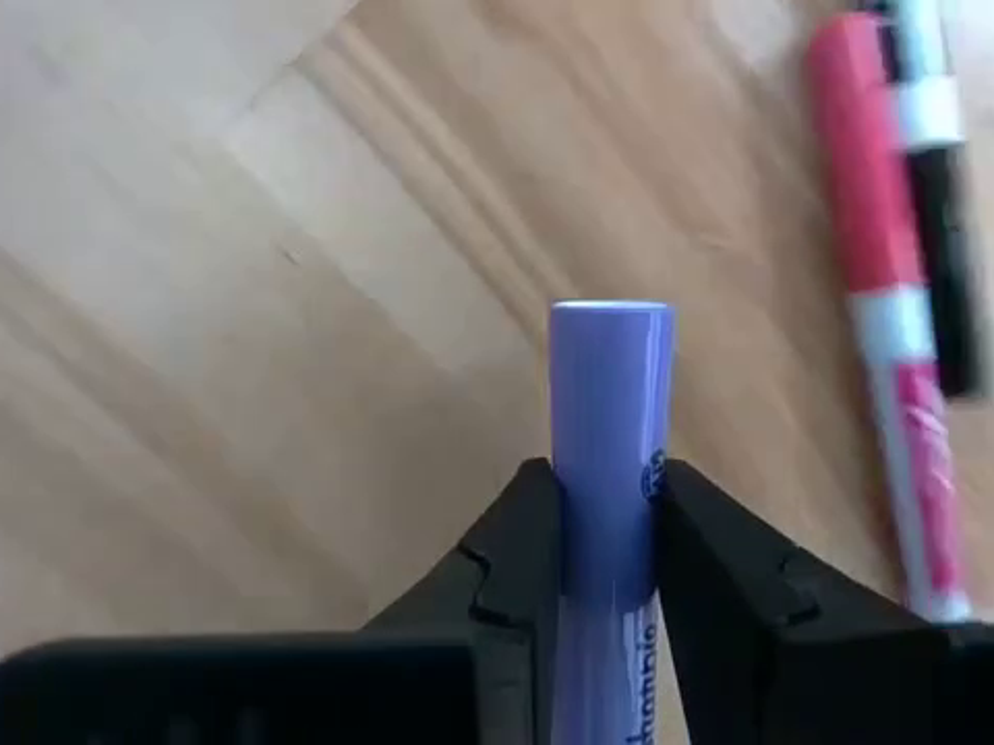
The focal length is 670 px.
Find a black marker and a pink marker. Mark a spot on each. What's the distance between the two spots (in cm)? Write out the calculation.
Black marker: pixel (922, 81), depth ~ 11.1 cm
Pink marker: pixel (850, 75), depth ~ 11.1 cm
Offset in the image plane ~ 1.2 cm
Depth offset = 11.1 - 11.1 = 0.0 cm
Total distance = sqrt(offset in the image plane**2 + depth offset**2) = sqrt(1.2**2 + 0.0**2) = 1.2 cm
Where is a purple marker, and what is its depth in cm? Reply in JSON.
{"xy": [609, 334], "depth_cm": 8.8}
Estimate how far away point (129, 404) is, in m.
0.107
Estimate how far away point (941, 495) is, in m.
0.125
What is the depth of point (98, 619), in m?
0.111
